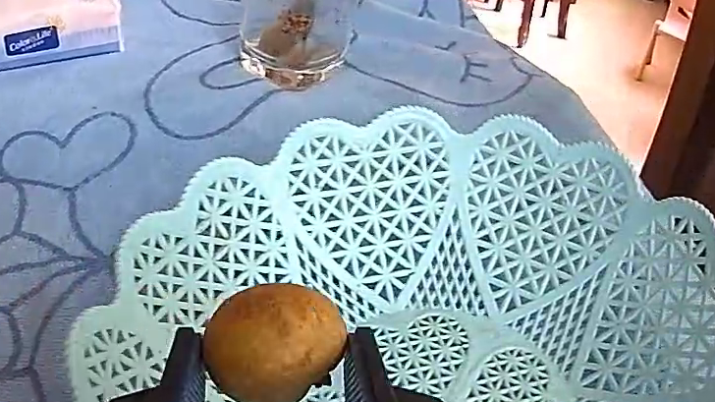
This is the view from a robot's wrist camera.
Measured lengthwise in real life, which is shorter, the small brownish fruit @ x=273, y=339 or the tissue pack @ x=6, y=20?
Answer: the small brownish fruit
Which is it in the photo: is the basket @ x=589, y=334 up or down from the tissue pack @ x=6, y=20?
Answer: down
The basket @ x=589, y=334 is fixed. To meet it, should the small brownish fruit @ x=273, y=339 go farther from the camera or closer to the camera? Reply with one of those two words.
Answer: farther
